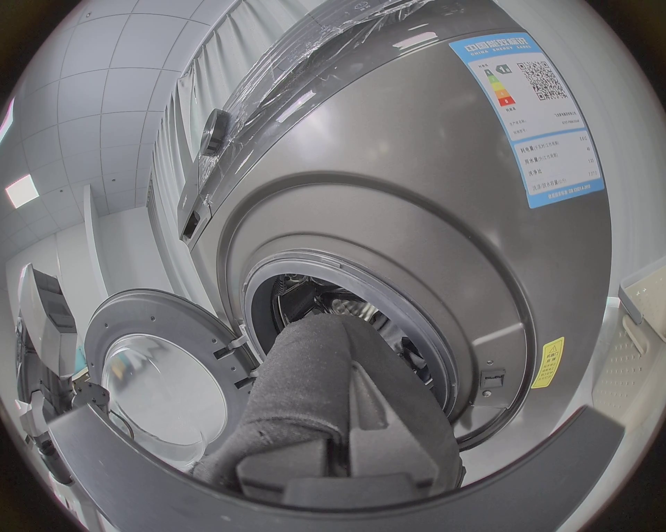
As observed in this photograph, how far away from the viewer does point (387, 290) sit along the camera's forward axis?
0.135m

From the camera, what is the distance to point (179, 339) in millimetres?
256

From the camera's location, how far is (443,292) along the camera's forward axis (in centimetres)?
11.5

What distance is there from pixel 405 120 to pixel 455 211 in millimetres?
62

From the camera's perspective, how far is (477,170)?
0.075m

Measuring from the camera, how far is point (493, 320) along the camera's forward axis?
0.098 meters

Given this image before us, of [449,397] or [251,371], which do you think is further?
[251,371]

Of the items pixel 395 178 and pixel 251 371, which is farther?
pixel 251 371

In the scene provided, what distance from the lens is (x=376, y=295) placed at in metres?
0.141

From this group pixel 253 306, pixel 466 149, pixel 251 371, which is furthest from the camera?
pixel 251 371

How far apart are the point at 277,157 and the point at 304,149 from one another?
0.098 ft

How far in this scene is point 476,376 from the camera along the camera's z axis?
116mm

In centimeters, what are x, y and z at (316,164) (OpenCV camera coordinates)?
(-1.3, -7.7, 12.5)

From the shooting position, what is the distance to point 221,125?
149 mm

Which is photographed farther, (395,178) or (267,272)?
(267,272)

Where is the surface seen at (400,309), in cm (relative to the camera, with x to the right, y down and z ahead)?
(5.2, 3.4, 13.4)

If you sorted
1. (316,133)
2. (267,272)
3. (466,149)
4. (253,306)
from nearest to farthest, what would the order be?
(466,149)
(316,133)
(267,272)
(253,306)

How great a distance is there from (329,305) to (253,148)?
1.680 feet

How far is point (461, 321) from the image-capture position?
0.113m

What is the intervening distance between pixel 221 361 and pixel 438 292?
1.209ft

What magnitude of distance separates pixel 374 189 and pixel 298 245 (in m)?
0.093

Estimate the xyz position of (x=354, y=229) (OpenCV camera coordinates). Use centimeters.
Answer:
(1.6, -2.8, 13.6)

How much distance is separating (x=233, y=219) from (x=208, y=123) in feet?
0.416
